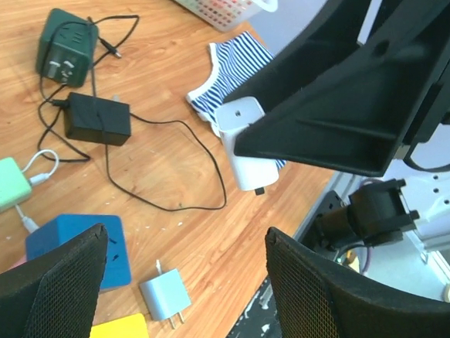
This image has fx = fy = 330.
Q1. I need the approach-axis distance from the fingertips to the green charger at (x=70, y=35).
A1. Around 0.278 metres forward.

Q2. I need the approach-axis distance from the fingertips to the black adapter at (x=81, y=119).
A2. Around 0.209 metres forward.

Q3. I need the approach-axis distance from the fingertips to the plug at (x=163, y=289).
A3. Around 0.059 metres forward.

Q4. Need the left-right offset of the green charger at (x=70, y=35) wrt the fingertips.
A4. Looks like 0.132 metres to the left.

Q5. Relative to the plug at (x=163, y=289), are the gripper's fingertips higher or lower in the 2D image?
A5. In the 2D image, the gripper's fingertips appear higher than the plug at (x=163, y=289).

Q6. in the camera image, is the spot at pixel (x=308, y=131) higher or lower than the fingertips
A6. In the camera image, the spot at pixel (x=308, y=131) appears higher than the fingertips.

